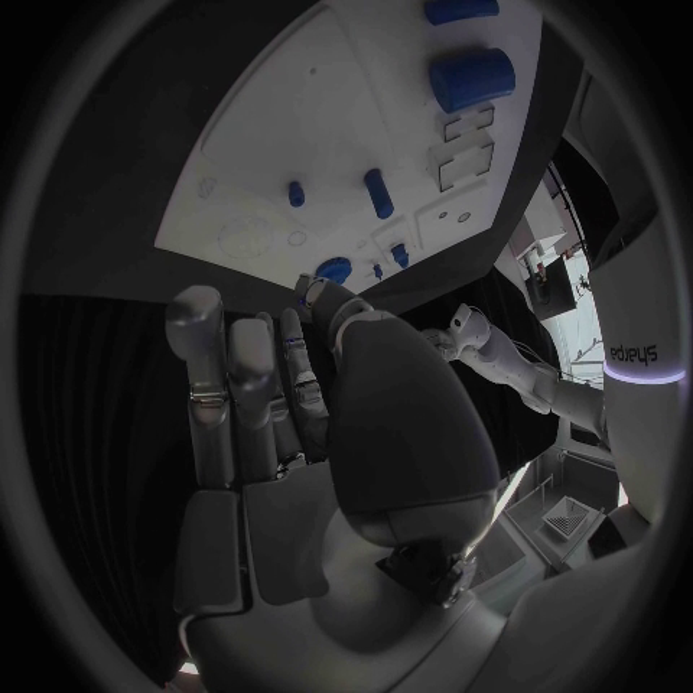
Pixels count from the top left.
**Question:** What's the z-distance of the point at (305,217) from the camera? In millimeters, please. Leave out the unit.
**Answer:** 182

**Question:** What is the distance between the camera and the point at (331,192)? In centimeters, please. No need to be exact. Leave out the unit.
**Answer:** 16

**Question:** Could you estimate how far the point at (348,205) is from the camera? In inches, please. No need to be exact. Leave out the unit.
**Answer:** 7

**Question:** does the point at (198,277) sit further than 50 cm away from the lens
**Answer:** nope

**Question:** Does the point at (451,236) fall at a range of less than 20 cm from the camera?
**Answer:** nope

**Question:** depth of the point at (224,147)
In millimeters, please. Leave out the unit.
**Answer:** 87

